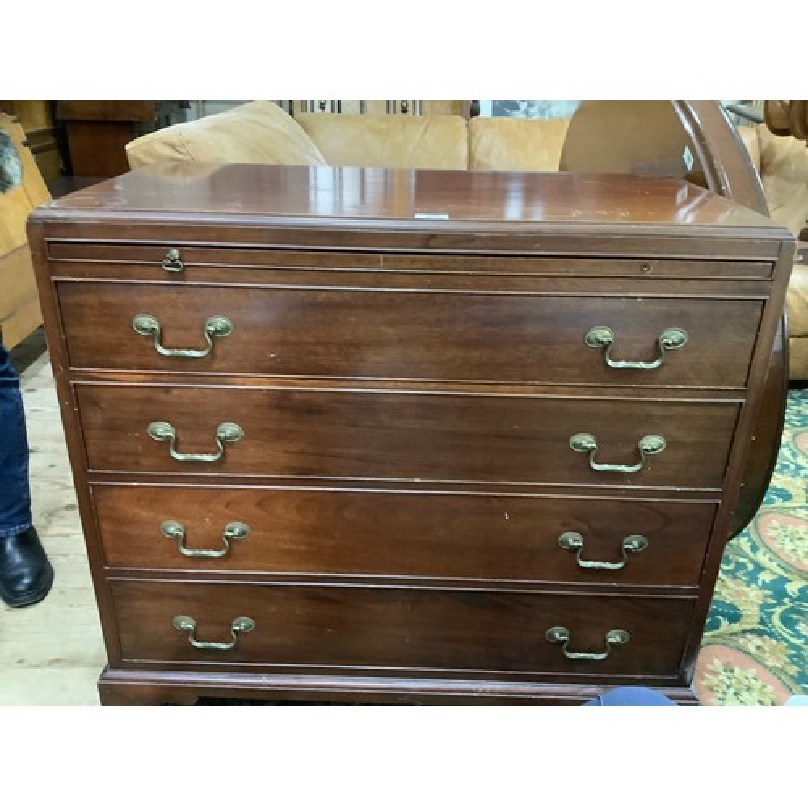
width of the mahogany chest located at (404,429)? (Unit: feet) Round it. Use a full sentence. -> For the mahogany chest located at (404,429), the width is 3 ft.
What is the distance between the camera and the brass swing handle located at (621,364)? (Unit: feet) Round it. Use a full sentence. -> The picture puts the brass swing handle located at (621,364) at a depth of 4 ft.
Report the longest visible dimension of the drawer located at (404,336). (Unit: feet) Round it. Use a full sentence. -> The physical length of the drawer located at (404,336) comes to roughly 3 ft.
